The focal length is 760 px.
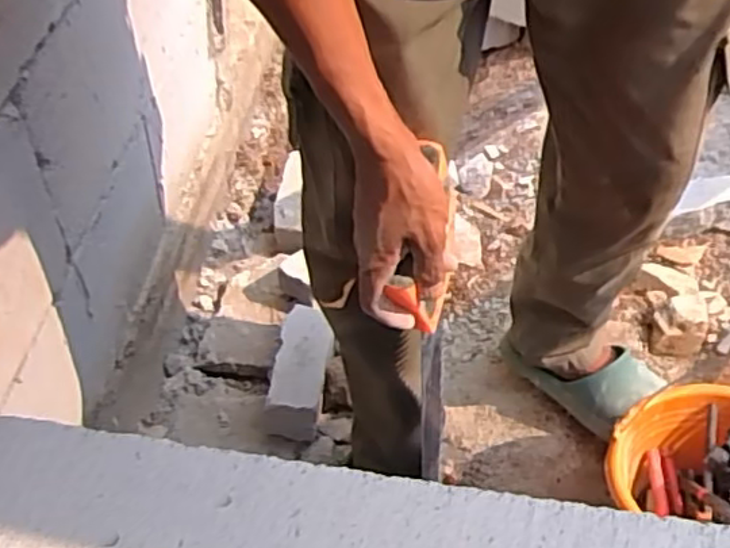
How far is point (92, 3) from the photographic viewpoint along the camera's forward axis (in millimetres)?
804

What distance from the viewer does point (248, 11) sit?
1557 millimetres

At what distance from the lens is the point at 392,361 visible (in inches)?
31.64

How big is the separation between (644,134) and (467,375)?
23.63 inches

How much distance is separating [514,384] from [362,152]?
66.9 cm

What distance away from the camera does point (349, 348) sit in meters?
0.800

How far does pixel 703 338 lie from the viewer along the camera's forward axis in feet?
3.778

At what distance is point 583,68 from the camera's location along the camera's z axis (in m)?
0.657

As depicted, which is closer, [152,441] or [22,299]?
[152,441]

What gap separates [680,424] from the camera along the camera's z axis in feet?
3.006

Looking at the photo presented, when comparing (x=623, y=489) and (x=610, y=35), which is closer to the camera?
(x=610, y=35)

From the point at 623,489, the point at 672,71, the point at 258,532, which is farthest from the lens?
the point at 623,489

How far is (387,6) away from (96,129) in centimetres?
43.1

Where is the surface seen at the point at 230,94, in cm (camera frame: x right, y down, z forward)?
(-23.9, -31.0, 139.9)

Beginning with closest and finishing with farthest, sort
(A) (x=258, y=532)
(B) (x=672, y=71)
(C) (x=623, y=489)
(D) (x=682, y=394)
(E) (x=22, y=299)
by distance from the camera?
(A) (x=258, y=532)
(B) (x=672, y=71)
(E) (x=22, y=299)
(C) (x=623, y=489)
(D) (x=682, y=394)

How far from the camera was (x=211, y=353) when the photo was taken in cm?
118.2

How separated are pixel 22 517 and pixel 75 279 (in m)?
0.597

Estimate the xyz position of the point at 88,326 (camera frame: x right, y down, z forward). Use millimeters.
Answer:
(-312, 63, 859)

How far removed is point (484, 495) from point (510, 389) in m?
0.877

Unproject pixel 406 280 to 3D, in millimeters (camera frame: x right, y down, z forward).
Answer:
(31, 8, 585)

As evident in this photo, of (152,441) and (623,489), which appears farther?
(623,489)

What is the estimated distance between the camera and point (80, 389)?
845 mm

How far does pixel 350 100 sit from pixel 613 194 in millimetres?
299
